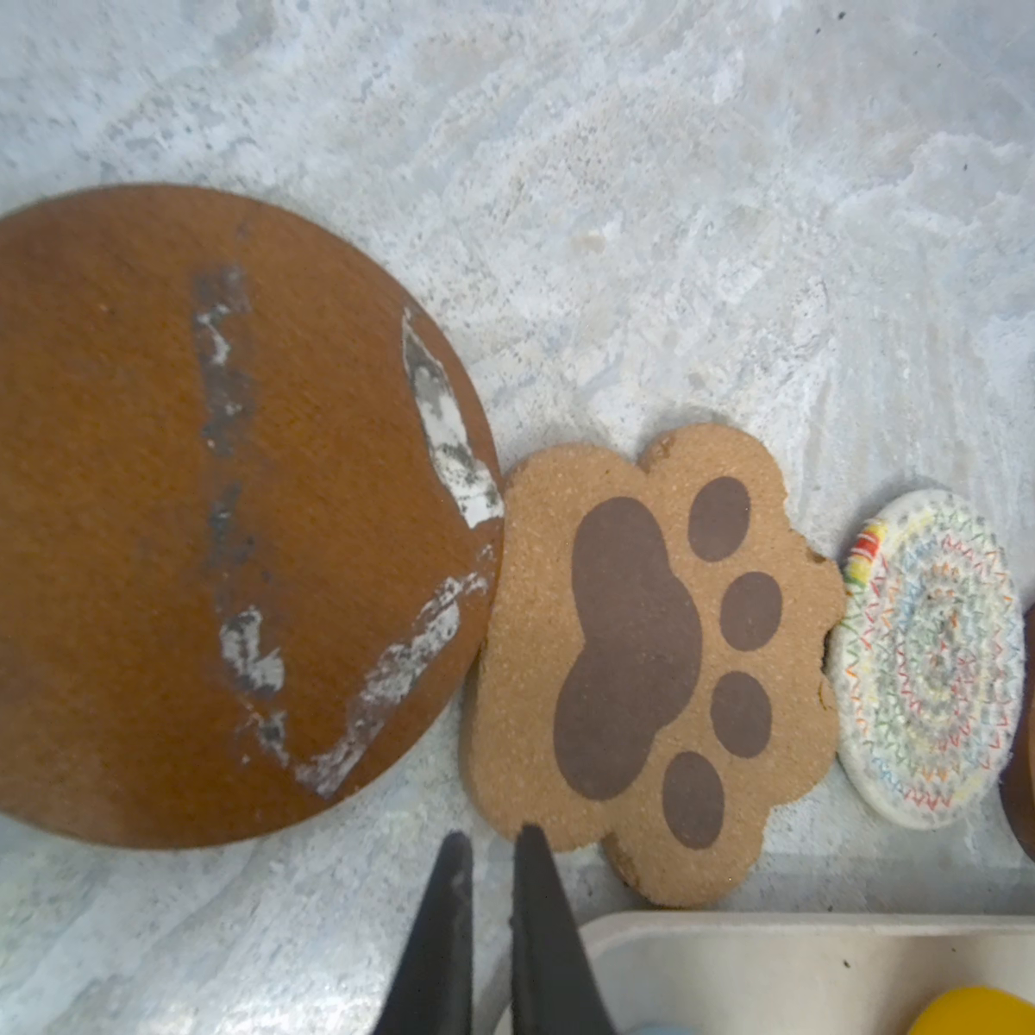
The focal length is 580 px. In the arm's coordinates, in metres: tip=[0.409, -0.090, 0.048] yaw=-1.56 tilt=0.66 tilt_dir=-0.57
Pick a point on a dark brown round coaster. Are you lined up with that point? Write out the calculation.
Dark brown round coaster: pixel (160, 504)
Going straight down, the gripper lands at: (413, 792)
Offset right in the image ≈ -0.049 m
Offset up in the image ≈ 0.056 m
Image right, in the arm's axes = (cos(yaw), sin(yaw)) = (cos(-1.56), sin(-1.56)) = (0.011, -1.000)
Image up, in the arm's axes = (-sin(yaw), cos(yaw)) = (1.000, 0.011)
Move = offset right * image right + offset up * image up = -0.049 * (0.011, -1.000) + 0.056 * (1.000, 0.011) = (0.055, 0.050) m
New position = tip + move = (0.409, -0.090) + (0.055, 0.050) = (0.464, -0.040) m
Distance to move = sqrt(0.055^2 + 0.050^2) = 0.074 m
Lined up (within 0.02 m)? 0.074 >= 0.02, so no
